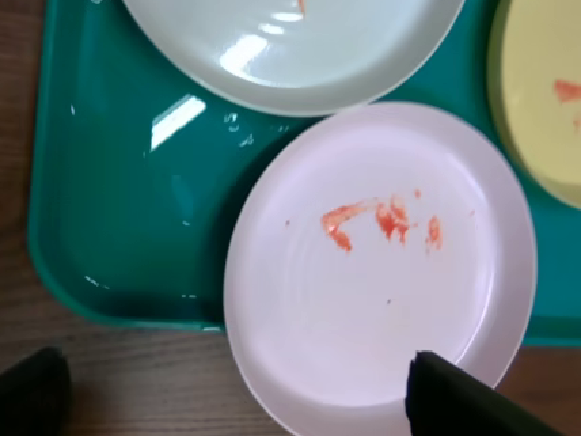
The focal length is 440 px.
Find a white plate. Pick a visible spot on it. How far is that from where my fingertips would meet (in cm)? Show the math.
Where the fingertips would meet: at (233, 370), depth ≈ 9.5 cm
White plate: at (334, 310), depth ≈ 24.9 cm
Forward = object depth - fingertip depth = 24.9 - 9.5 = 15.4 cm
Right of the fingertips ≈ 5.5 cm
Down from the fingertips ≈ 2.0 cm
Total distance = √(forward² + right² + down²) = √(15.4² + 5.5² + 2.0²) = 16.5 cm
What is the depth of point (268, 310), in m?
0.236
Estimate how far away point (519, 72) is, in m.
0.255
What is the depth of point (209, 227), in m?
0.231
